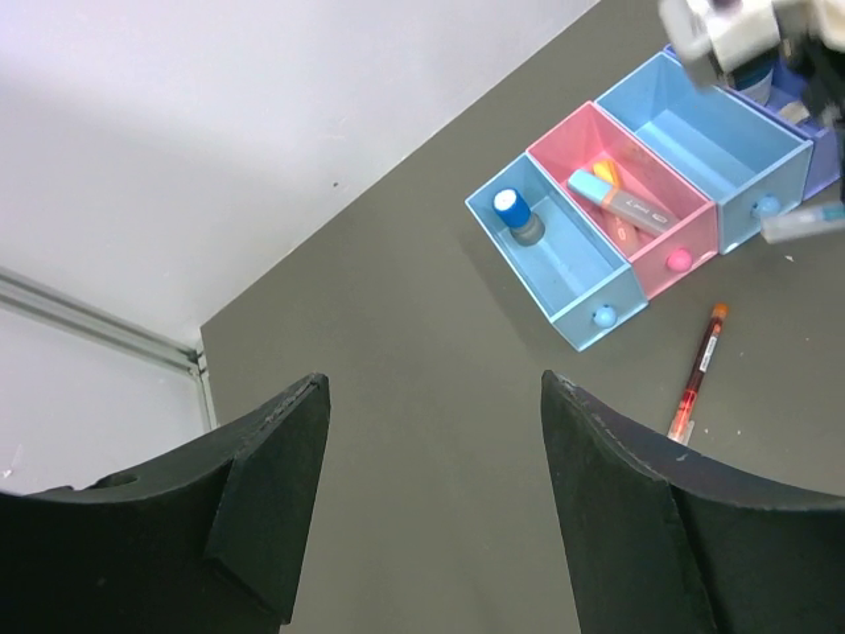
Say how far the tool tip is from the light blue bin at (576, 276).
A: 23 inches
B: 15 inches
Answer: B
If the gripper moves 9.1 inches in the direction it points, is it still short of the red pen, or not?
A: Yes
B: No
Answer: B
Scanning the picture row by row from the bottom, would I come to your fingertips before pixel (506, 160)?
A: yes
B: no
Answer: A
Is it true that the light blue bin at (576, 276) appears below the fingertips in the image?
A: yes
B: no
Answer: B
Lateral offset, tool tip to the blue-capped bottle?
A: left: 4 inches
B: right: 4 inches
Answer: B
